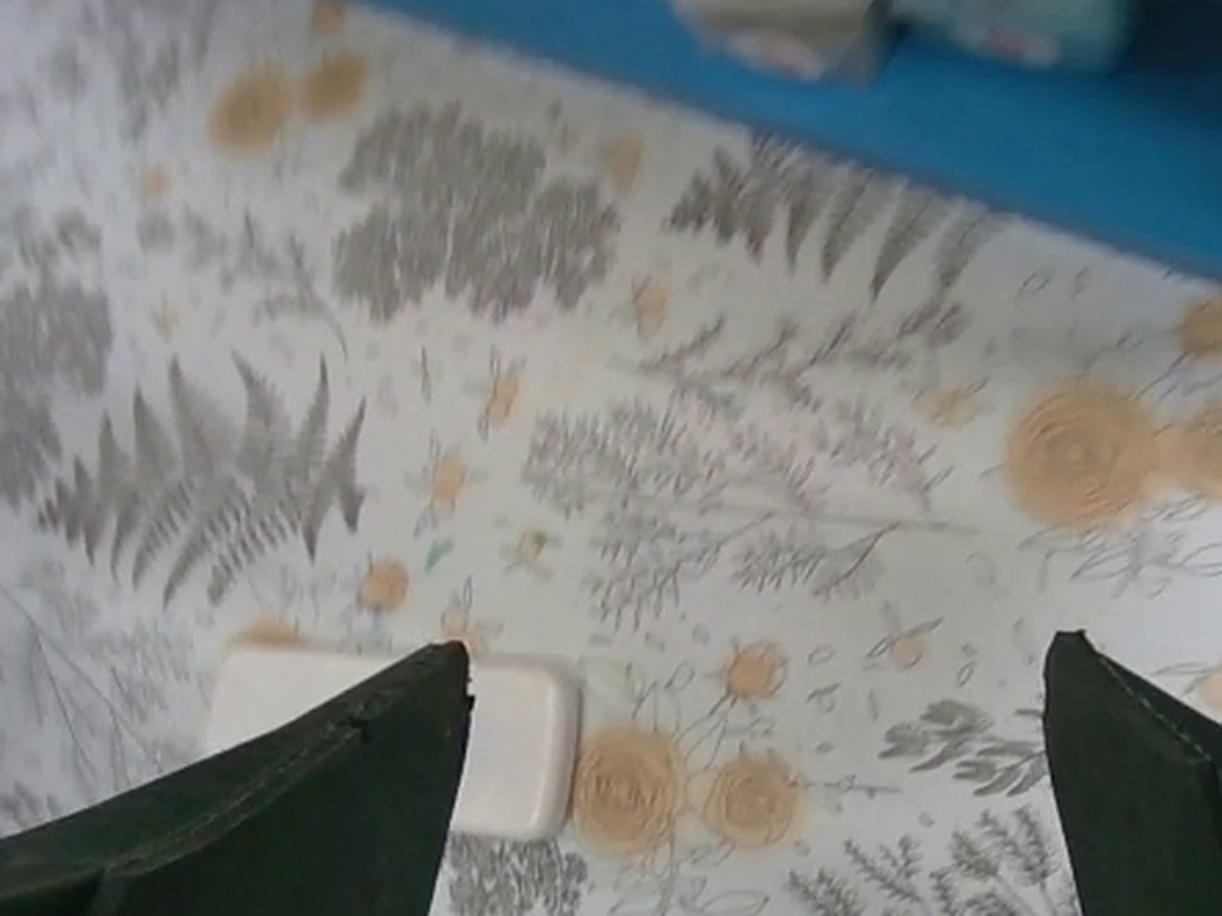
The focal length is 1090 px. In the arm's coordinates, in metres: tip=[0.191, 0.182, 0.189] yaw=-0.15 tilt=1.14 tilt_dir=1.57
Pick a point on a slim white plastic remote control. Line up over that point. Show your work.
Slim white plastic remote control: pixel (528, 699)
Spot straight below the gripper: (943, 740)
Offset right in the picture ≈ -0.125 m
Offset up in the picture ≈ 0.012 m
Picture right, in the arm's axes = (cos(yaw), sin(yaw)) = (cos(-0.15), sin(-0.15)) = (0.989, -0.149)
Picture up, in the arm's axes = (-sin(yaw), cos(yaw)) = (0.149, 0.989)
Move = offset right * picture right + offset up * picture up = -0.125 * (0.989, -0.149) + 0.012 * (0.149, 0.989) = (-0.122, 0.030) m
New position = tip + move = (0.191, 0.182) + (-0.122, 0.030) = (0.069, 0.212) m
Length of the move = sqrt((-0.122)^2 + 0.030^2) = 0.126 m
Lined up already (within 0.02 m)? 0.126 >= 0.02, so no
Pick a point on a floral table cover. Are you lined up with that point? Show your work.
Floral table cover: pixel (318, 321)
Spot straight below the gripper: (943, 740)
Offset right in the picture ≈ -0.232 m
Offset up in the picture ≈ 0.159 m
Picture right, in the arm's axes = (cos(yaw), sin(yaw)) = (cos(-0.15), sin(-0.15)) = (0.989, -0.149)
Picture up, in the arm's axes = (-sin(yaw), cos(yaw)) = (0.149, 0.989)
Move = offset right * picture right + offset up * picture up = -0.232 * (0.989, -0.149) + 0.159 * (0.149, 0.989) = (-0.206, 0.192) m
New position = tip + move = (0.191, 0.182) + (-0.206, 0.192) = (-0.015, 0.374) m
Length of the move = sqrt((-0.206)^2 + 0.192^2) = 0.282 m
Lined up (within 0.02 m)? 0.282 >= 0.02, so no
